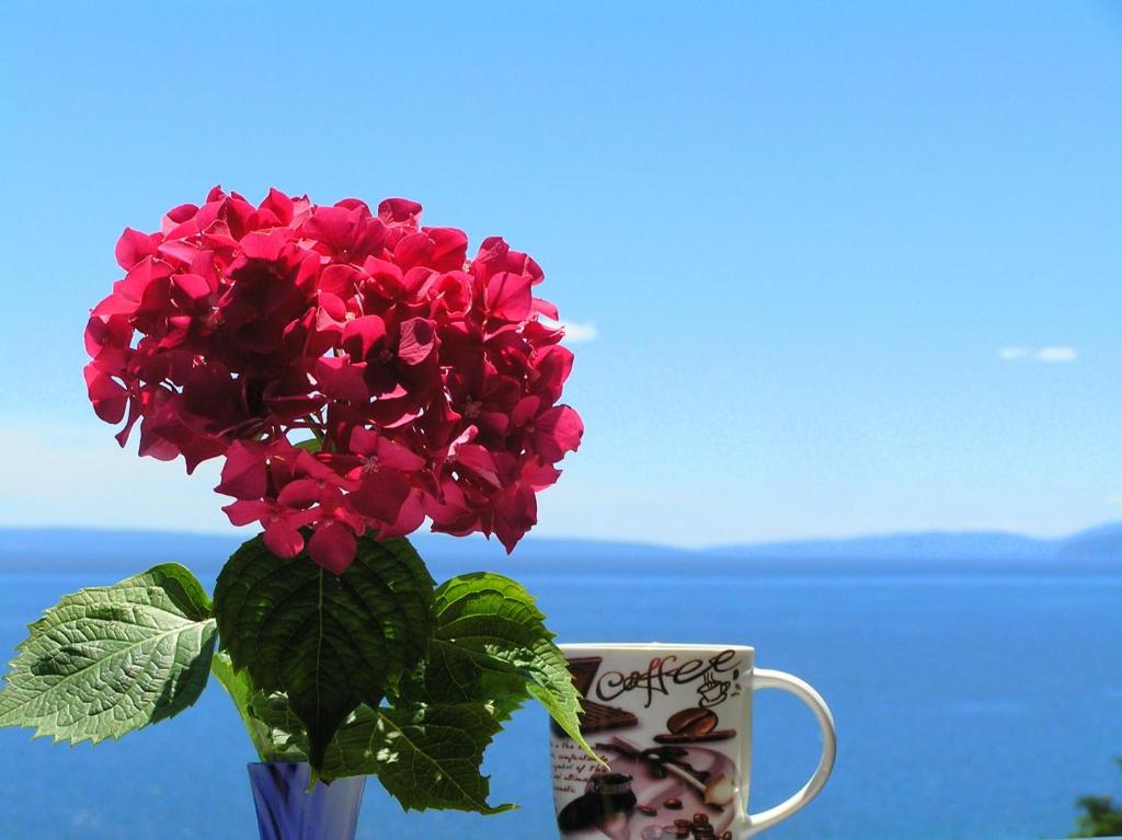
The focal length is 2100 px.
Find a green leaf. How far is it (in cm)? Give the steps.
Location: (324, 628)
Edge pixels: (219, 633), (430, 623)
Apparent span = sqrt((430 - 219)^2 + (633 - 623)^2) = 211 px
Actual span: about 7.7 cm
Distance = focal length * actual span / apparent span = 2100 * 7.7 / 211 = 76.6 cm
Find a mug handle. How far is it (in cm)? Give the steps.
Location: (828, 747)
Edge pixels: (790, 814), (801, 680)
Apparent span = sqrt((801 - 790)^2 + (814 - 680)^2) = 134 px
Actual span: about 6.1 cm
Distance = focal length * actual span / apparent span = 2100 * 6.1 / 134 = 95.6 cm
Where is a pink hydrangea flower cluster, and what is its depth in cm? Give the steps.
Location: (338, 369)
Edge pixels: (99, 306), (580, 436)
Apparent span = sqrt((580 - 99)^2 + (436 - 306)^2) = 498 px
Actual span: about 18.2 cm
Distance = focal length * actual span / apparent span = 2100 * 18.2 / 498 = 76.7 cm
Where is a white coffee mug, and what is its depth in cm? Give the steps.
Location: (671, 743)
Edge pixels: (552, 756), (833, 725)
Apparent span = sqrt((833 - 552)^2 + (756 - 725)^2) = 283 px
Actual span: about 12.2 cm
Distance = focal length * actual span / apparent span = 2100 * 12.2 / 283 = 90.5 cm
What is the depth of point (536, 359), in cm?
80.3
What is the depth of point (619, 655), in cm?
91.0
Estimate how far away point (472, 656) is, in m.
0.808
